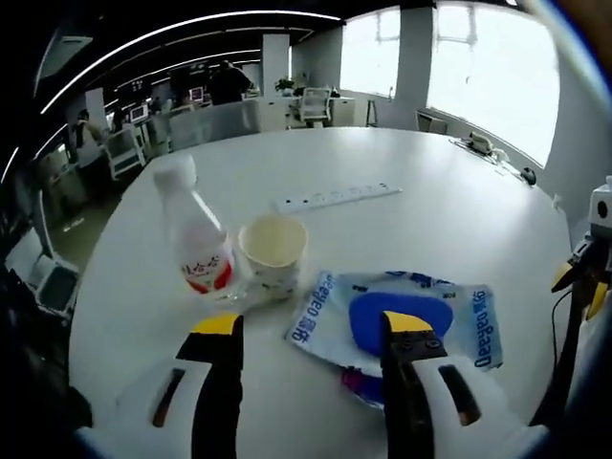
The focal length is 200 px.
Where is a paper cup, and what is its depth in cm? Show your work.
Pixel: (273, 243)
Opposite edges: (262, 288), (277, 216)
Size in the image = √((277 - 262)² + (288 - 216)²) = 74 px
True size ≈ 7.9 cm
Distance = focal length · true size / size in the image = 200 · 7.9 / 74 = 21.4 cm
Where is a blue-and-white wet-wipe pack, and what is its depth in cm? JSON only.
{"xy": [321, 330], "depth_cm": 18.6}
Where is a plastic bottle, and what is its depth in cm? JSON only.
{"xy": [201, 243], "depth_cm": 13.4}
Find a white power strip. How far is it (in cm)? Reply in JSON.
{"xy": [292, 205], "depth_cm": 37.8}
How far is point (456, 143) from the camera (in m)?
1.012
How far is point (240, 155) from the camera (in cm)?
58.6
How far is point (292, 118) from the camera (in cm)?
294.5
